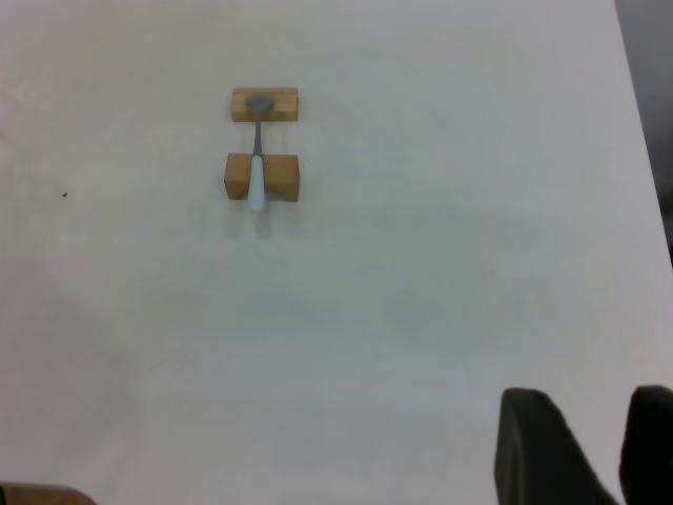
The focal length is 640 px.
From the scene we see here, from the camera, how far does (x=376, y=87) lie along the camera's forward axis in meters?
0.613

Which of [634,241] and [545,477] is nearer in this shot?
[545,477]

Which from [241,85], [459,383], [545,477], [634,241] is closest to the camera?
[545,477]

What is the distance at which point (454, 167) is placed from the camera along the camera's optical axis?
56.7cm

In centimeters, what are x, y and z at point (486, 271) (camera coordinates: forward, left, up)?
(51.7, -12.5, -1.1)

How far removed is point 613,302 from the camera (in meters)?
0.504

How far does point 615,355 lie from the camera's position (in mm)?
483

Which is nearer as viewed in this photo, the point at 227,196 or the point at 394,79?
the point at 227,196

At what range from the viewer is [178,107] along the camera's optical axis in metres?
0.602

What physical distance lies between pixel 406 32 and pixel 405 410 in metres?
0.387

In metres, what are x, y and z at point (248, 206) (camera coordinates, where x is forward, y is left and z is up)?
(0.549, 0.071, 0.044)

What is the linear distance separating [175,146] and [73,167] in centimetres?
9.0

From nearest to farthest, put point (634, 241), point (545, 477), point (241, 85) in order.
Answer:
point (545, 477) < point (634, 241) < point (241, 85)

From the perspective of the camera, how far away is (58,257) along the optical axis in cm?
52.6

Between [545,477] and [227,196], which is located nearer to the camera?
[545,477]

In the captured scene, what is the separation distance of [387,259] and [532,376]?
5.60 inches

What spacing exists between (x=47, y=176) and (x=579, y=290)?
458mm

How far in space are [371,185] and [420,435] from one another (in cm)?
21.7

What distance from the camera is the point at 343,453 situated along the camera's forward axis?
1.473 feet

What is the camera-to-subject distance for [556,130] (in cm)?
58.7

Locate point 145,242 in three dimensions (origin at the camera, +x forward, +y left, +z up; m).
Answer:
(0.532, 0.154, 0.013)

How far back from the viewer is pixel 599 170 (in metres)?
0.565

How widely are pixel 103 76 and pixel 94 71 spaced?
0.48 inches
